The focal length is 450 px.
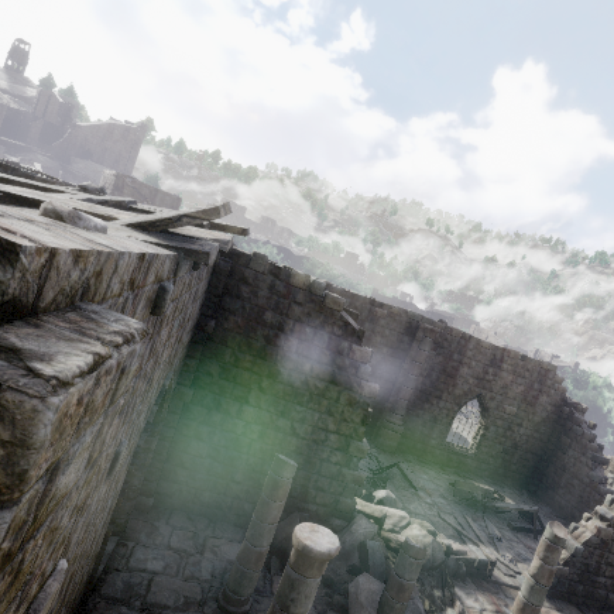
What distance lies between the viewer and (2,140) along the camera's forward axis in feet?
221

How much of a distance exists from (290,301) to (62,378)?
33.7 feet

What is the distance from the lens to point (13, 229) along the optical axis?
78.4 inches

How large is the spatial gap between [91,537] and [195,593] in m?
3.81

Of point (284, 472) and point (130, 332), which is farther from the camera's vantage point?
point (284, 472)

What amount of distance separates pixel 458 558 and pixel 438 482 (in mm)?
7339

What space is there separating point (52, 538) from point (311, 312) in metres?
9.71

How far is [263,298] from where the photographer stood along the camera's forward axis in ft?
38.7

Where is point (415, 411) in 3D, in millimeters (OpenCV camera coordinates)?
(5677, 5420, 22690)

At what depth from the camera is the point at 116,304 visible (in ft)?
11.4

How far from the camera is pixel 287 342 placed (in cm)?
1193

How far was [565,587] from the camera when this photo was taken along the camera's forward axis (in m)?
13.5

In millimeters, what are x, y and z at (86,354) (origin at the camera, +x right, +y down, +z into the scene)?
(-832, 189, 1833)

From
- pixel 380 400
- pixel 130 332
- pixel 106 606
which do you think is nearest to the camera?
pixel 130 332

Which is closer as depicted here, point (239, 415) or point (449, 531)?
point (239, 415)

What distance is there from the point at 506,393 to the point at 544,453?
4.33 m

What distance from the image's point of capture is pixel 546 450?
23.4m

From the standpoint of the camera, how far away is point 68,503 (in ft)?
7.67

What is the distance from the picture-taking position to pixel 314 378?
12.1m

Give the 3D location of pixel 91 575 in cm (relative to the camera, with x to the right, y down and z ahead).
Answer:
(-381, 483, 852)

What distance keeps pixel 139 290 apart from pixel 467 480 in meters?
22.1

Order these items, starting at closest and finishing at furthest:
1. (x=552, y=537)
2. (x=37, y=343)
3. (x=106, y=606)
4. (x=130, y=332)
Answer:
(x=37, y=343), (x=130, y=332), (x=106, y=606), (x=552, y=537)
